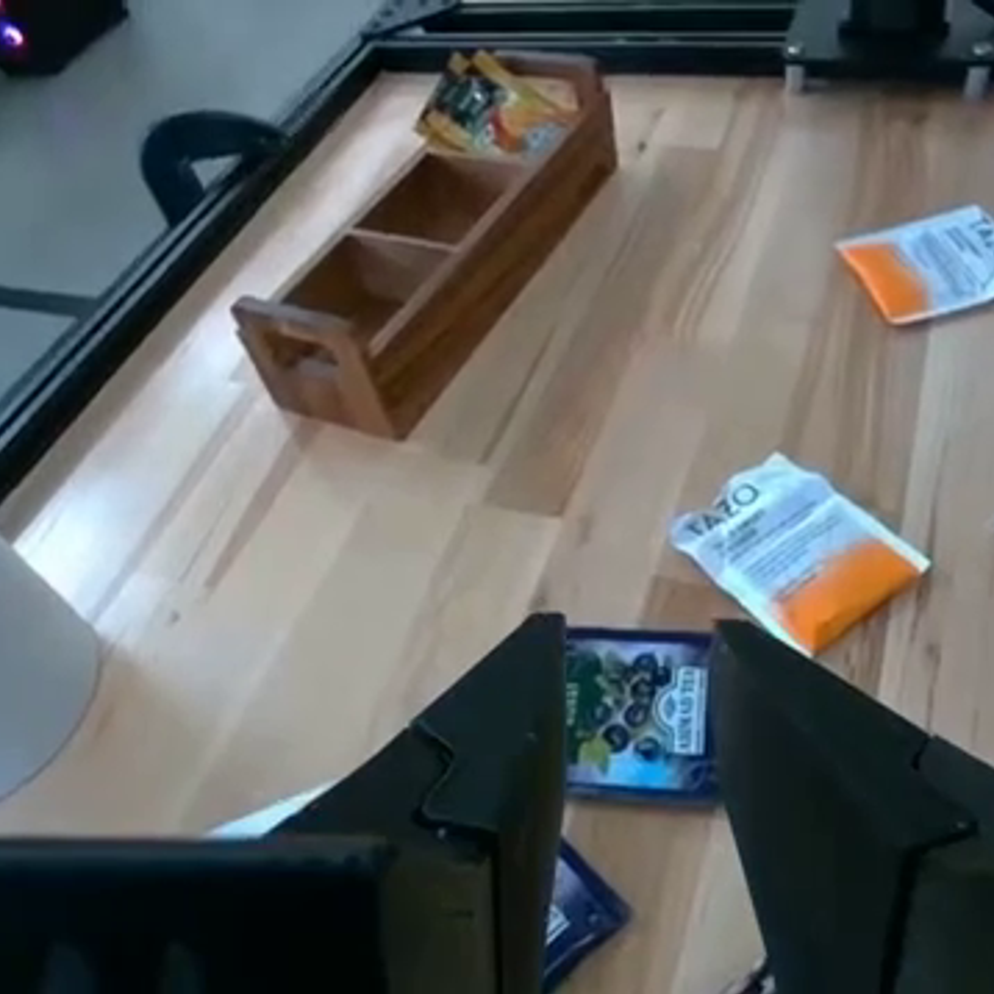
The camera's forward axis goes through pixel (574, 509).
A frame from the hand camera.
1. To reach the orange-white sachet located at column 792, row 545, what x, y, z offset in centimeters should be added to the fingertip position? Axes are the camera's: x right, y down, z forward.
(7.5, -0.4, 23.8)
